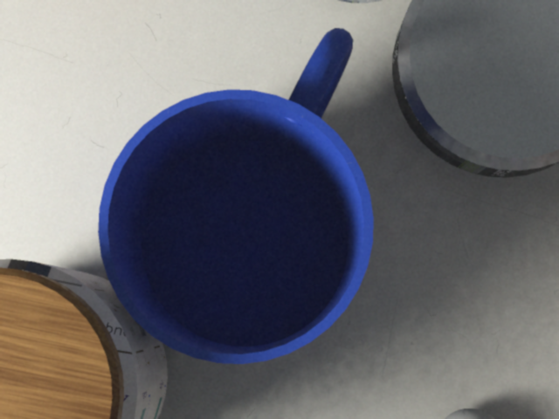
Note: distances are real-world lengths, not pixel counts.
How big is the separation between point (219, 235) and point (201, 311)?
30mm

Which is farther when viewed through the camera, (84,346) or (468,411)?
(468,411)

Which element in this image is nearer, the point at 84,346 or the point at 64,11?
the point at 84,346

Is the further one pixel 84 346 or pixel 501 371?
pixel 501 371

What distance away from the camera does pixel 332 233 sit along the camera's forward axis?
1.763 feet

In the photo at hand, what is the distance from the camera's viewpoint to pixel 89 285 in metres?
0.433

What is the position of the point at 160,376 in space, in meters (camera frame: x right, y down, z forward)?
(-0.043, 0.060, 0.501)

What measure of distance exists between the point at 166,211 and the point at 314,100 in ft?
0.356

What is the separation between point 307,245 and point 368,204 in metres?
0.106

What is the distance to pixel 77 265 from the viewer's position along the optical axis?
0.541 meters

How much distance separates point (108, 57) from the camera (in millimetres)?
547

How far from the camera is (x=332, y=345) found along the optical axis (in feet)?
1.766

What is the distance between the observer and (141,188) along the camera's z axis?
0.498 m

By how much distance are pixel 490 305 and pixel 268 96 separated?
0.497 ft

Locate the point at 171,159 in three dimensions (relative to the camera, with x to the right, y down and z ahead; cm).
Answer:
(-4.0, -1.9, 51.5)

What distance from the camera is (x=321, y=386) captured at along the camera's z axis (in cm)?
53.7

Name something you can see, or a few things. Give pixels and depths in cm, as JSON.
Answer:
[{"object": "mug", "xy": [239, 219], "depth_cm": 53.8}]

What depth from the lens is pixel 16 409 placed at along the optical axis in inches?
15.78
